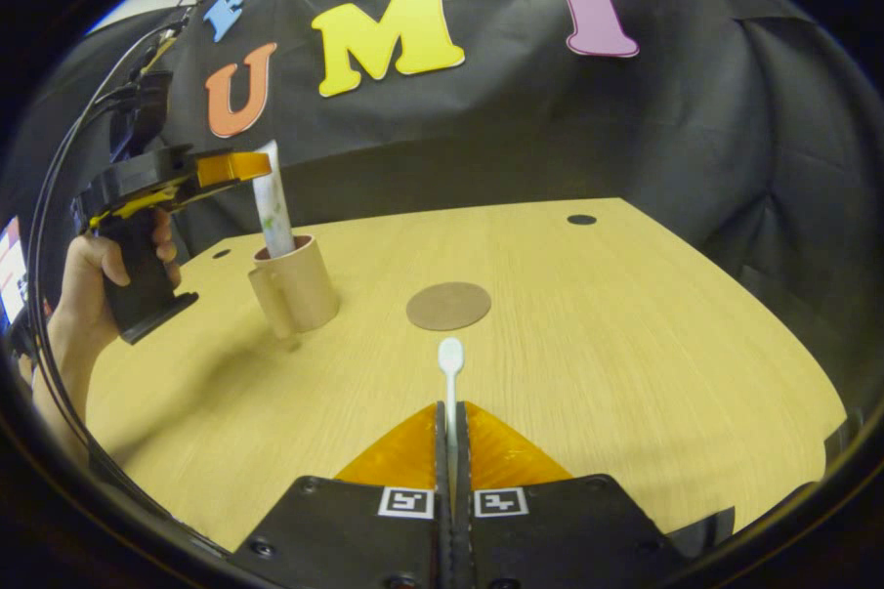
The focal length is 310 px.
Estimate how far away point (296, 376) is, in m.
0.222
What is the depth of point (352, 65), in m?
0.529
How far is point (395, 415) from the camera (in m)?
0.182
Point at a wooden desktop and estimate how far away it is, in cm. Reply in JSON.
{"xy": [511, 364], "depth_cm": 21.6}
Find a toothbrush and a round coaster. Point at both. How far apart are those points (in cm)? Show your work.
Toothbrush: pixel (450, 367), depth ≈ 13.9 cm
Round coaster: pixel (448, 306), depth ≈ 30.2 cm
Offset across the image ≈ 1.1 cm
Depth offset = 30.2 - 13.9 = 16.3 cm
Total distance = sqrt(offset across the image^2 + depth offset^2) = sqrt(1.1^2 + 16.3^2) = 16.3 cm
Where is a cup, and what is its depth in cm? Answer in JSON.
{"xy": [295, 283], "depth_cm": 25.8}
